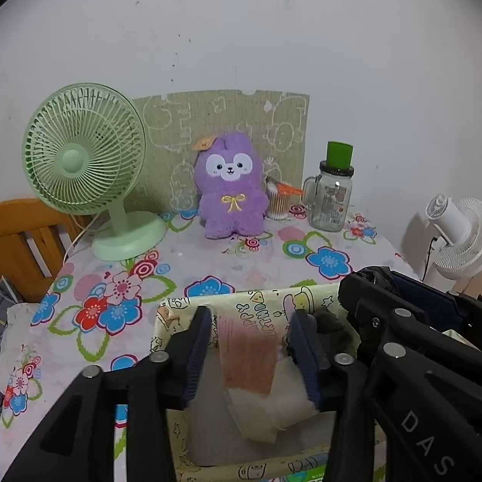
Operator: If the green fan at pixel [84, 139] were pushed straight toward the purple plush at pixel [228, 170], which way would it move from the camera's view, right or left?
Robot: right
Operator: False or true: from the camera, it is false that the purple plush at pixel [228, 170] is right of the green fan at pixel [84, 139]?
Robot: false
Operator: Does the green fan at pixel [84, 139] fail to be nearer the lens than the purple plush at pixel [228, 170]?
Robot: no
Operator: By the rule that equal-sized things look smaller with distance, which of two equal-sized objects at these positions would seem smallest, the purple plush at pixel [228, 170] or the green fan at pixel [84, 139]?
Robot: the purple plush
